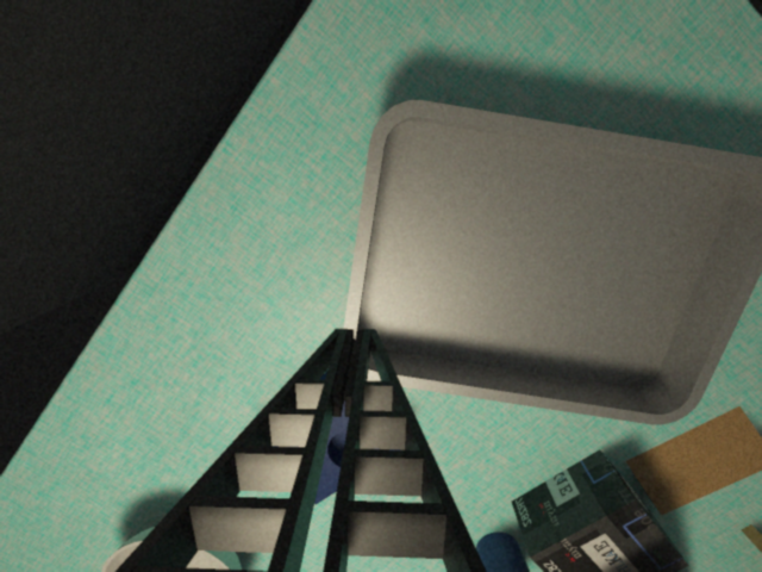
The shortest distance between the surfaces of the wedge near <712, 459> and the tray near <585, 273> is 6 centimetres.
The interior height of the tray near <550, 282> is 4 centimetres.
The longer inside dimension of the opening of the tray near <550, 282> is 24 centimetres.
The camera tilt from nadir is 19°.
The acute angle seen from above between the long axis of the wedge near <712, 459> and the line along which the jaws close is 36°.
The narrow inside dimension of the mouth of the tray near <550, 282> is 17 centimetres.
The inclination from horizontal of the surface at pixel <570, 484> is 90°.
